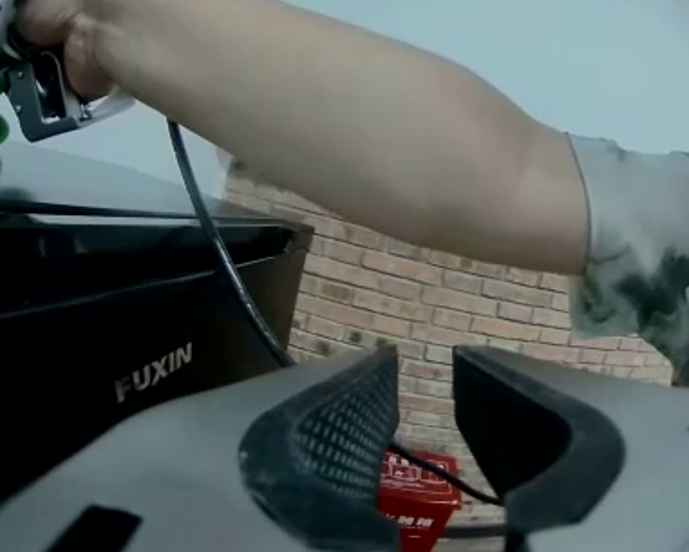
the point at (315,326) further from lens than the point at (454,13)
Yes
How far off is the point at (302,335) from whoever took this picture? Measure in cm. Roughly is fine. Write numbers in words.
Eighty-eight centimetres
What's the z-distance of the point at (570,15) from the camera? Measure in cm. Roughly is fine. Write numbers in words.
Thirty-eight centimetres
